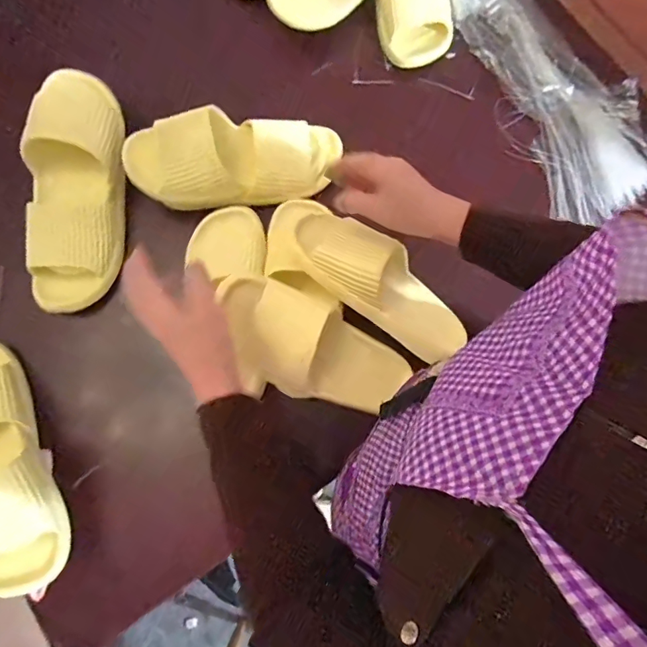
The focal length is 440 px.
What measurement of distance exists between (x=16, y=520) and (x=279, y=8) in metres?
0.700

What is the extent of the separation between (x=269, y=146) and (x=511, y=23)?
388 millimetres

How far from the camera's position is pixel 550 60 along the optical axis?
614 millimetres

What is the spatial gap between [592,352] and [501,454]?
7.0cm

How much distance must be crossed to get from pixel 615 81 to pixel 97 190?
688mm

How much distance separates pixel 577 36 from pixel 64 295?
2.472 feet

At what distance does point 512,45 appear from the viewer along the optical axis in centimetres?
62.7

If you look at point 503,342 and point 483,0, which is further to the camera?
point 483,0

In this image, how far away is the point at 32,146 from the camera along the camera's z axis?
20.66 inches

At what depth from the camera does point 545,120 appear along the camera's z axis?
62.1 centimetres

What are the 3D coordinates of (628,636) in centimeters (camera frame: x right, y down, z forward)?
(8.7, 8.9, 12.5)

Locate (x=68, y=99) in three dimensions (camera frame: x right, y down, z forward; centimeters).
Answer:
(-32.1, -28.2, 55.3)

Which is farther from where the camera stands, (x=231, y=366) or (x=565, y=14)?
(x=565, y=14)

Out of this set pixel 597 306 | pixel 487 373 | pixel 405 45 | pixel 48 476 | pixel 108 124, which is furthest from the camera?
pixel 405 45

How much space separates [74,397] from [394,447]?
406 mm

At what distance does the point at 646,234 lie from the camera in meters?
0.251

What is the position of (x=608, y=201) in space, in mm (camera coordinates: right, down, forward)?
(388, -166, 602)

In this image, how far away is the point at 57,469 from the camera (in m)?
0.519

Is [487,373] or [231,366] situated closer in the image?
[487,373]

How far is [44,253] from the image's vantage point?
1.777ft

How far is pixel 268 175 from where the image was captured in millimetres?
571

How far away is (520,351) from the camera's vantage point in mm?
273

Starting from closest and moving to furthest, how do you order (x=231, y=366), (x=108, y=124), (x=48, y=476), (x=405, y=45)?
1. (x=231, y=366)
2. (x=48, y=476)
3. (x=108, y=124)
4. (x=405, y=45)
